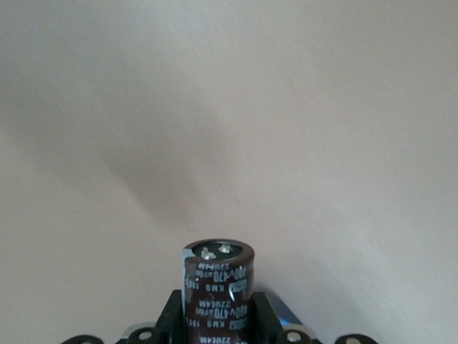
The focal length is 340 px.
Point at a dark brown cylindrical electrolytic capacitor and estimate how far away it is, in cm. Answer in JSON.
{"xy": [218, 264], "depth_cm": 12.4}
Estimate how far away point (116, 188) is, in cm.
24.8
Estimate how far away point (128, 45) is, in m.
0.23
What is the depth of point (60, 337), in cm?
27.6
